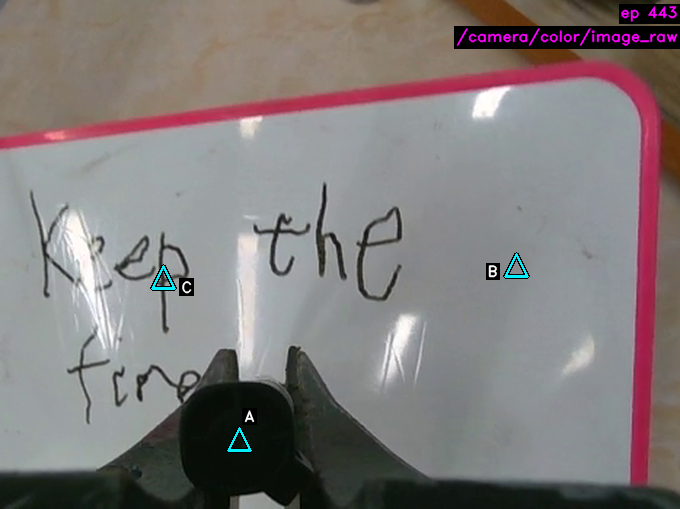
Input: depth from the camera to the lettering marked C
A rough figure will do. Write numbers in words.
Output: Ten inches
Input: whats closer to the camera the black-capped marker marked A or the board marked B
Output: The black-capped marker
